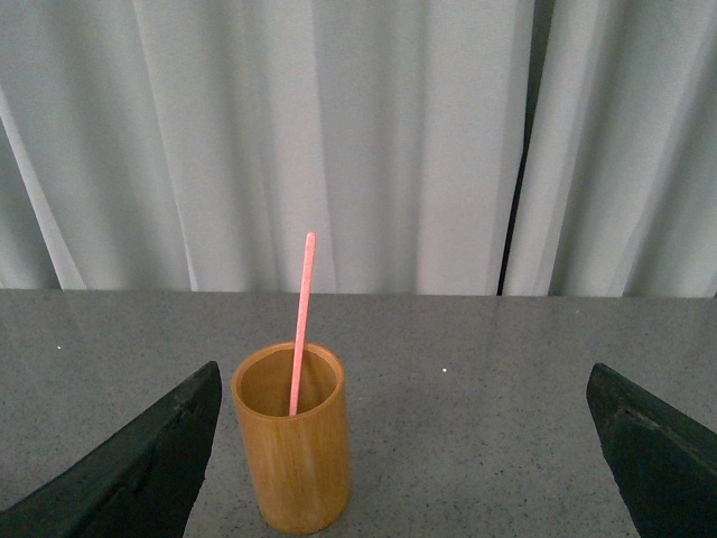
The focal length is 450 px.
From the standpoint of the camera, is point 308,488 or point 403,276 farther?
point 403,276

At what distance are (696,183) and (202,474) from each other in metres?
0.71

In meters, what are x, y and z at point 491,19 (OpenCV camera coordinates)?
(0.142, -0.273, 0.473)

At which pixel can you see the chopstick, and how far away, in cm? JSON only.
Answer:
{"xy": [301, 314], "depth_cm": 34.3}

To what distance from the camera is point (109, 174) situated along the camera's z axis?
0.60 metres

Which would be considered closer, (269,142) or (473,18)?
(473,18)

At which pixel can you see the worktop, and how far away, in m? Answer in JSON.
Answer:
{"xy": [482, 392], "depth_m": 0.485}

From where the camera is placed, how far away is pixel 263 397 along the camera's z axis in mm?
353

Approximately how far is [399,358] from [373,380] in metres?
0.05

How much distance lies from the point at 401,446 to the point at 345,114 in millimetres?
375

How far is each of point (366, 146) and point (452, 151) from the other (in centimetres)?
10.6

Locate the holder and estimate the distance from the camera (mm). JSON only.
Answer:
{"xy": [294, 448], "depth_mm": 298}

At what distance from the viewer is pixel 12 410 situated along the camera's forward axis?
46.8cm

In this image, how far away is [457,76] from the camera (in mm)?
506

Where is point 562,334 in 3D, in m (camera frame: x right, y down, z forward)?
(0.263, 0.077, 0.572)

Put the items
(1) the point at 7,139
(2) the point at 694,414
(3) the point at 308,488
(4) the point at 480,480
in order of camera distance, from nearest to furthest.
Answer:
1. (3) the point at 308,488
2. (4) the point at 480,480
3. (2) the point at 694,414
4. (1) the point at 7,139

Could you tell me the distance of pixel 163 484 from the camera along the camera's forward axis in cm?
7.7

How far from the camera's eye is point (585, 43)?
0.48 meters

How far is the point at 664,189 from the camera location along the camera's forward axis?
593 mm

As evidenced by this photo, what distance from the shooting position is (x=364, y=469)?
403mm
